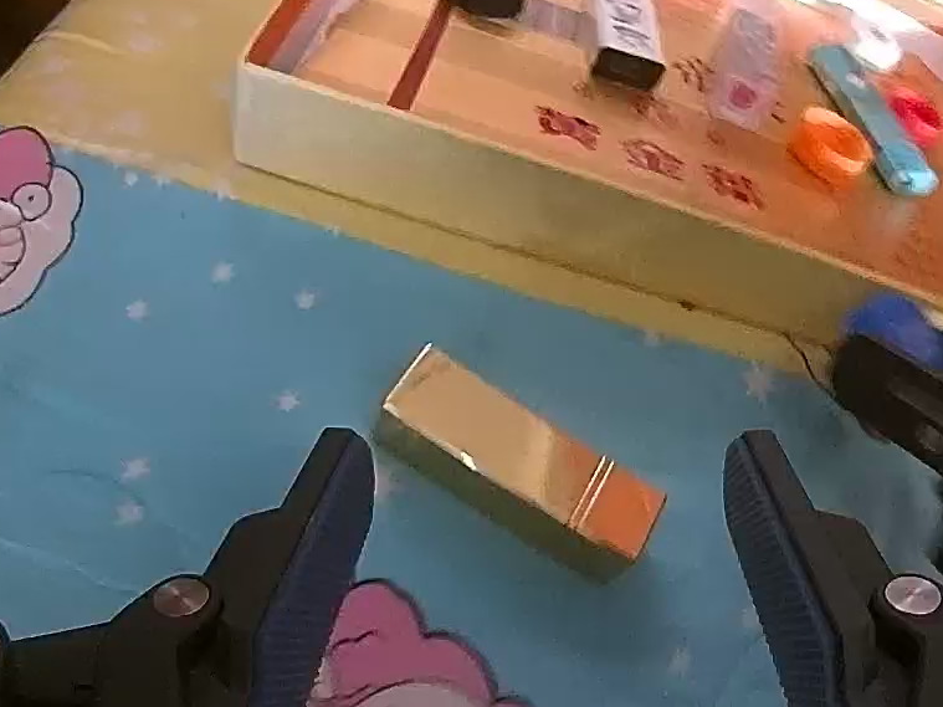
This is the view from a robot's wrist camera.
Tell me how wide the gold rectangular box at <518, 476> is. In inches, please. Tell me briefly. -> About 0.9 inches across.
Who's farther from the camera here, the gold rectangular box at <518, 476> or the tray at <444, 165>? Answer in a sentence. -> The tray sits farther back.
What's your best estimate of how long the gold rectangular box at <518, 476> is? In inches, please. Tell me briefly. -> Probably 2.4 inches.
